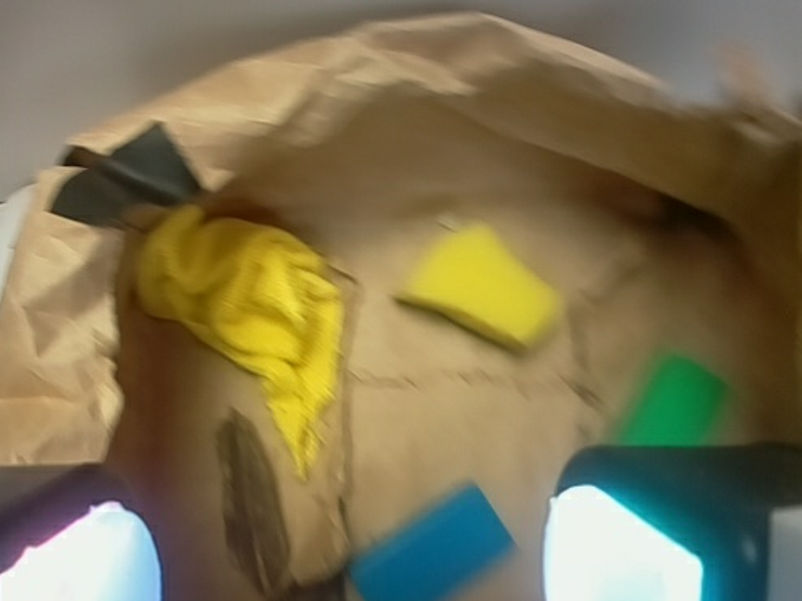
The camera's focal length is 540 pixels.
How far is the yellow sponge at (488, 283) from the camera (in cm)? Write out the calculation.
True span ~ 3.8 cm
Opposite edges: (467, 330), (505, 246)
Span in pixels = sqrt((505 - 467)**2 + (330 - 246)**2) = 92 px
Depth = focal length * true span / span in pixels = 540 * 3.8 / 92 = 22.3 cm
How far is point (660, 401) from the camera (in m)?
0.21
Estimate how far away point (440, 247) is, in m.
0.22
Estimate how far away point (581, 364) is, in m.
0.23
